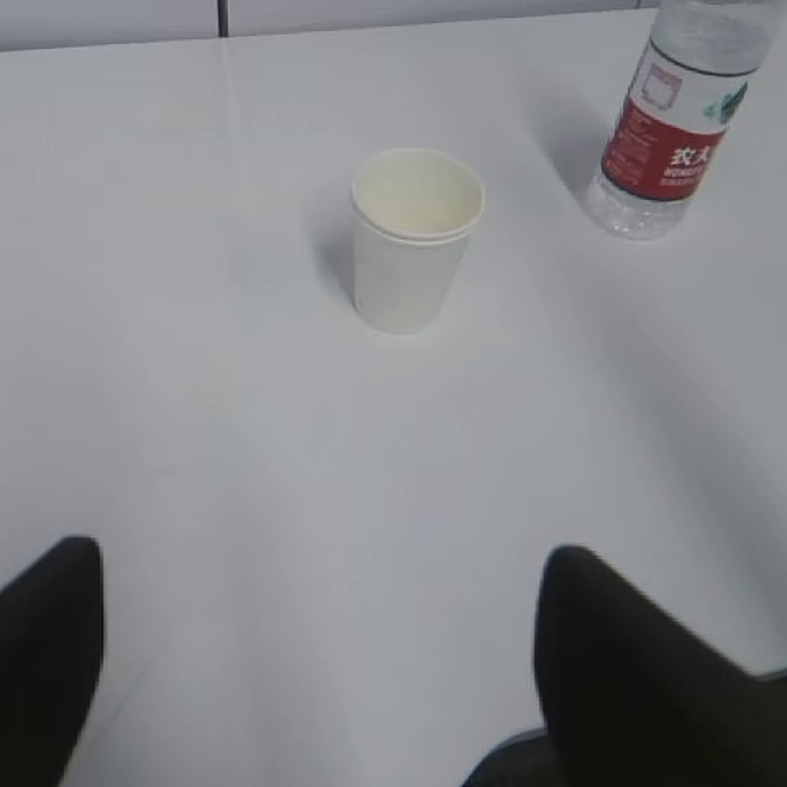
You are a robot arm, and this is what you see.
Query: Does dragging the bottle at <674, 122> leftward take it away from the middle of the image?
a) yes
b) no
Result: b) no
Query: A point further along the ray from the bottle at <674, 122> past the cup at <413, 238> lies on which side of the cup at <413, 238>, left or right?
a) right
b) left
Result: b) left
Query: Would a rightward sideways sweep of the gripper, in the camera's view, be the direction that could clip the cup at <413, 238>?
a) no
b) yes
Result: b) yes
